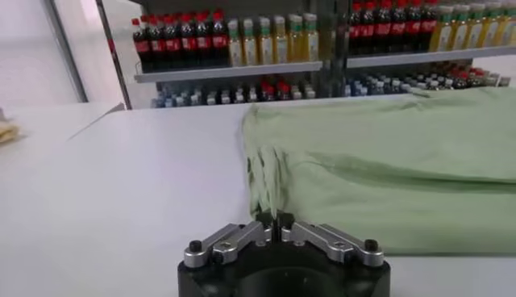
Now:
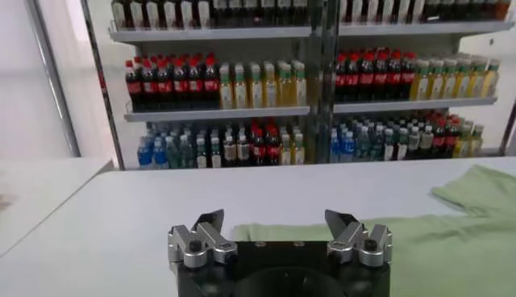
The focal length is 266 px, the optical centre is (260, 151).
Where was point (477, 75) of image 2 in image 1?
[507, 20]
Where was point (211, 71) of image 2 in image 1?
[219, 26]
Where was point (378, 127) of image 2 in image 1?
[394, 82]
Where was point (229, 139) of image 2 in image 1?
[239, 98]
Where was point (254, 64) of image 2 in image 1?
[263, 18]
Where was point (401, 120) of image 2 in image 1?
[419, 75]
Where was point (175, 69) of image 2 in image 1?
[182, 25]
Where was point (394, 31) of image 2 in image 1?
out of view
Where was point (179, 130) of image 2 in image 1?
[189, 91]
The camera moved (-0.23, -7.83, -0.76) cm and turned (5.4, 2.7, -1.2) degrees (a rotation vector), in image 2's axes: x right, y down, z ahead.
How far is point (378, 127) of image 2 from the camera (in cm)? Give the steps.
Match in image 1: (394, 82)
Lens distortion: small
Without the rotation = (394, 82) rotated by (-5.4, -2.7, 1.2) degrees = (377, 112)
Shift in y = 112 − 127 = -15 px
Pixels from centre = 112 − 151 = -39 px
Depth = (focal length × move down − pixels from centre × move ahead) / shift = (266 × (-7.83) − (-39) × (-0.76)) / (-15) = (-2082.78 − 29.64) / (-15) = -2112.42 / (-15) = 140.8 cm
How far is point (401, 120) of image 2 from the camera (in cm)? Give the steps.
Match in image 1: (419, 75)
Lens distortion: small
Without the rotation = (419, 75) rotated by (-5.4, -2.7, 1.2) degrees = (401, 106)
Shift in y = 106 − 120 = -14 px
Pixels from centre = 106 − 151 = -45 px
Depth = (focal length × move down − pixels from centre × move ahead) / shift = (266 × (-7.83) − (-45) × (-0.76)) / (-14) = (-2082.78 − 34.2) / (-14) = -2116.98 / (-14) = 151.2 cm
